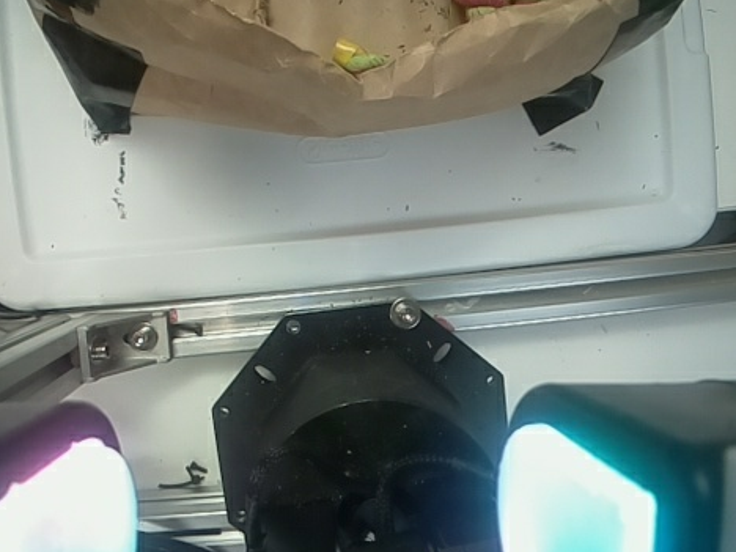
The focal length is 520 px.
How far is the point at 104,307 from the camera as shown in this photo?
0.29 metres

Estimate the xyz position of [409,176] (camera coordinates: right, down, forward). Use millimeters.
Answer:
(24, -56, 297)

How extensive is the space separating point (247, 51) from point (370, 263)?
164 millimetres

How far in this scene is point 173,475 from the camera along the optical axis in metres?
0.32

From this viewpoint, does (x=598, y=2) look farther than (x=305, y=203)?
No

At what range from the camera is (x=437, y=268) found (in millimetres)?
301

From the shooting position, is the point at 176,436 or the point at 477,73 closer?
the point at 477,73

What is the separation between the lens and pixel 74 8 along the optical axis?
0.16 metres

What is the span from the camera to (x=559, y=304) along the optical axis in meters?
0.31

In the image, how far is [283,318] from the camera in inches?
11.49

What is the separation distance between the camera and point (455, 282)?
303 millimetres

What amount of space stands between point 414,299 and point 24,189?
9.46 inches

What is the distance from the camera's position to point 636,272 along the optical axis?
309 millimetres

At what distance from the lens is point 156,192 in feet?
0.94

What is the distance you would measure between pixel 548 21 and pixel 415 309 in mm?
164

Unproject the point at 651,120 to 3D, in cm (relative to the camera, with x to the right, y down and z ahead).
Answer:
(16.3, -8.9, 30.5)

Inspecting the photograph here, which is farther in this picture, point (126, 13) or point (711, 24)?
point (711, 24)

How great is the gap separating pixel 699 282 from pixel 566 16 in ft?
0.69

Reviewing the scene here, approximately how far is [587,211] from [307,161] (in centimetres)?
16.0

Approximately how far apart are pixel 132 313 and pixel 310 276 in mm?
108

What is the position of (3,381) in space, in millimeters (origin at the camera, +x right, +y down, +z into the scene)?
(-150, 45, 195)
